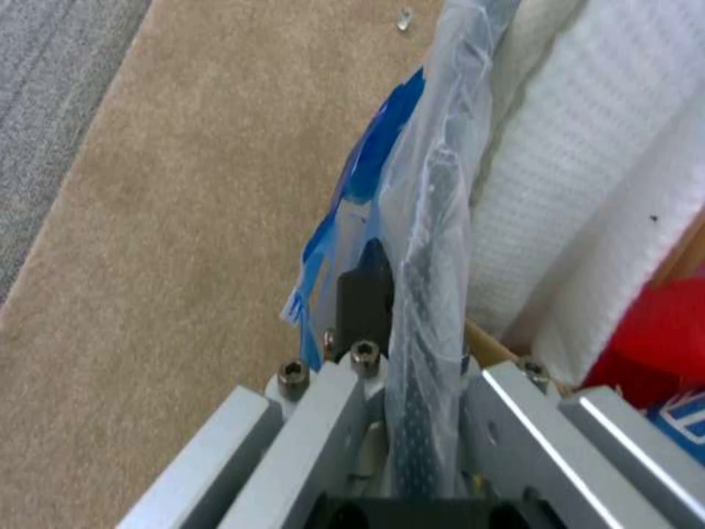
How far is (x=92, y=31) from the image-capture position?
49.5cm

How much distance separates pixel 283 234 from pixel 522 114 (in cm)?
35.4

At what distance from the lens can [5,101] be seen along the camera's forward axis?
440mm

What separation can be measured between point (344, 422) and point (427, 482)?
0.027m

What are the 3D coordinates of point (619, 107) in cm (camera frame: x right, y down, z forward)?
(8.7, -3.9, 11.7)

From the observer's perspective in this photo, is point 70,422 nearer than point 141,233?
Yes

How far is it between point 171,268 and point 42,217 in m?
0.156

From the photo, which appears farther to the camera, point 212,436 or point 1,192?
point 1,192

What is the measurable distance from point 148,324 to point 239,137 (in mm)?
208

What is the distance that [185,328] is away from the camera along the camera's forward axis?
384 millimetres

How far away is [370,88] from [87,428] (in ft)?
1.533

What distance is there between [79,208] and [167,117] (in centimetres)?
13.4

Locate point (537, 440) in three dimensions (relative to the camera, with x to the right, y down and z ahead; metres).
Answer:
(0.036, 0.025, 0.070)

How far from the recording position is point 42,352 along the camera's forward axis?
1.164 ft

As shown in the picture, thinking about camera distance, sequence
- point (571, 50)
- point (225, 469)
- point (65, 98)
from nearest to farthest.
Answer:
point (225, 469), point (571, 50), point (65, 98)

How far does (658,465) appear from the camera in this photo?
0.068 meters

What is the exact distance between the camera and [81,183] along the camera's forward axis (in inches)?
16.46

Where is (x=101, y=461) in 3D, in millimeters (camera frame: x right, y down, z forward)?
(-237, 137, 333)

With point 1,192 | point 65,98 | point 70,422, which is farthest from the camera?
point 65,98

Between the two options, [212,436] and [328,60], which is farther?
[328,60]

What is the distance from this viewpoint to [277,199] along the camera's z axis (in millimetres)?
452

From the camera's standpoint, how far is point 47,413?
339mm

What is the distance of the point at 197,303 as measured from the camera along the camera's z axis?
0.395m
